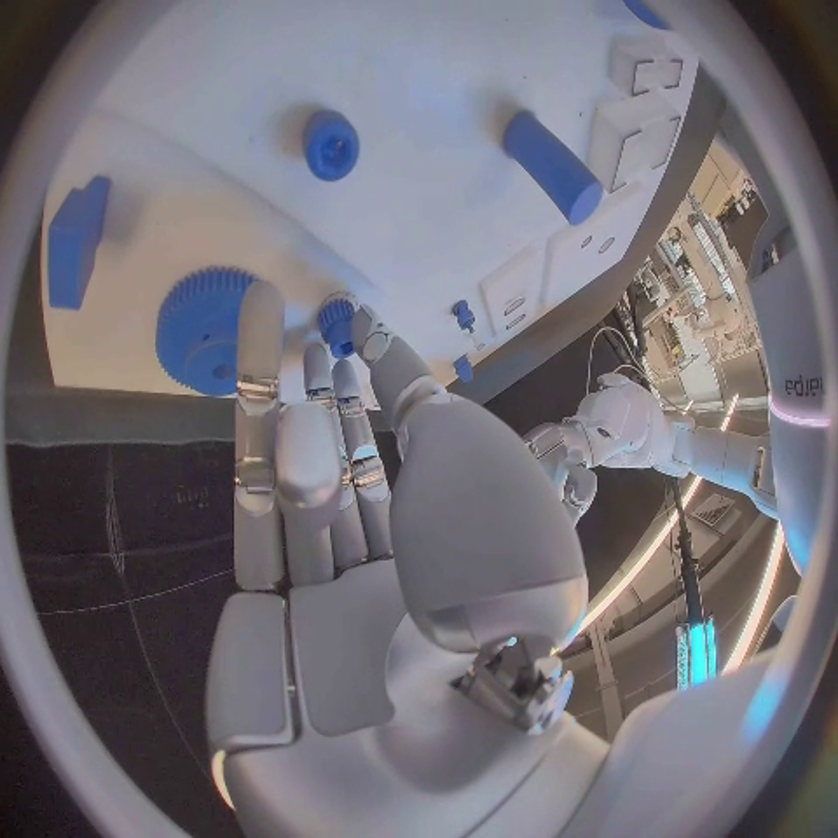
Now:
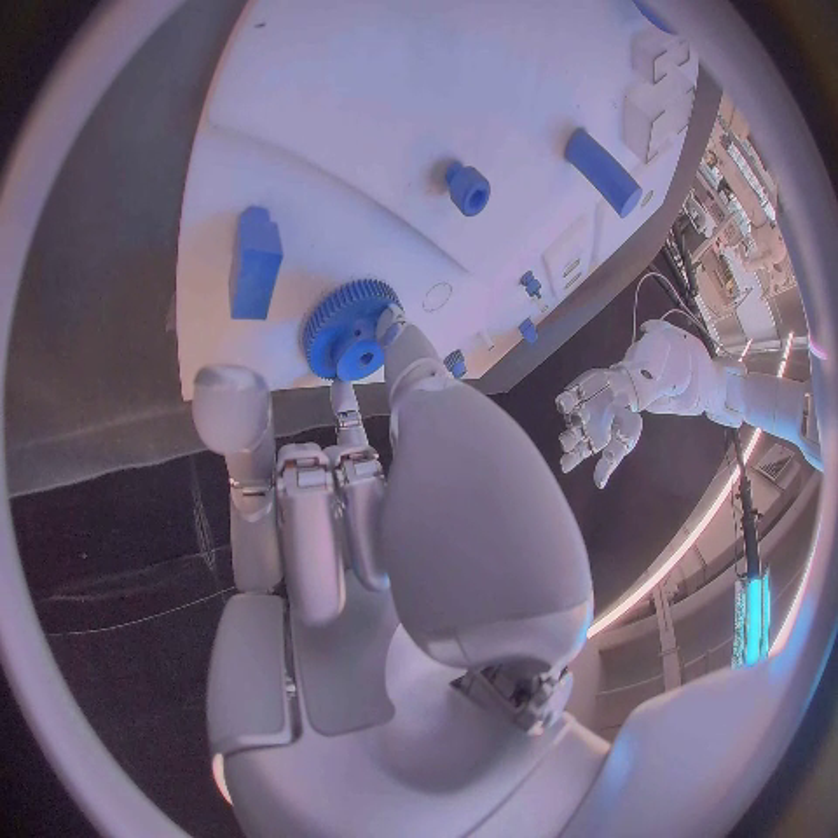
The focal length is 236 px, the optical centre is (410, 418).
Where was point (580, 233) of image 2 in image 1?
[527, 265]
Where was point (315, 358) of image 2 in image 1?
[168, 361]
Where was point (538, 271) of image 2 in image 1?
[474, 302]
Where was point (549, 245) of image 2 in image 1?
[487, 272]
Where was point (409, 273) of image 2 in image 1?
[289, 271]
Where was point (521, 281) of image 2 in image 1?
[452, 311]
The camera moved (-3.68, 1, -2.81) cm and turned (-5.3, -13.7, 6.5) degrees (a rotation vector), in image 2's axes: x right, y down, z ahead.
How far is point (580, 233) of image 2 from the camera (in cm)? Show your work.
Match in image 1: (527, 265)
Lens distortion: too large to triangulate
Depth ≈ 15.2 cm
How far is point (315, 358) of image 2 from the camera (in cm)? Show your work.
Match in image 1: (168, 361)
Lens distortion: too large to triangulate
Depth ≈ 11.6 cm
